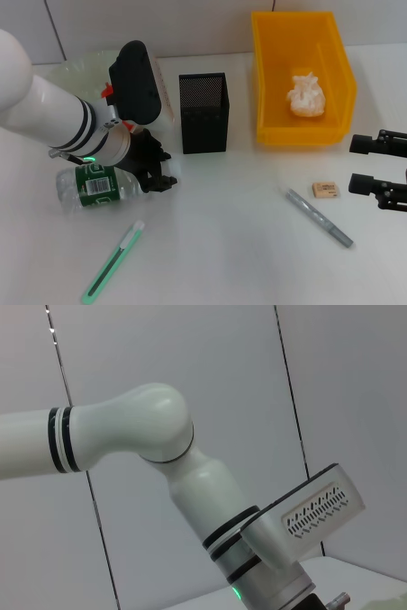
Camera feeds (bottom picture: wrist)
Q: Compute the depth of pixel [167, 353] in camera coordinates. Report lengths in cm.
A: 94.6 cm
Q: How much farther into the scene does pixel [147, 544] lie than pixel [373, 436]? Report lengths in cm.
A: 13.9 cm
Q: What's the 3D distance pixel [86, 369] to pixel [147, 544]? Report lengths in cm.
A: 31.5 cm
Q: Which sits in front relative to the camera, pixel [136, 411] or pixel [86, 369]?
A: pixel [136, 411]
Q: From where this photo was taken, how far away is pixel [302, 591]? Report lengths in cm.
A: 45.3 cm
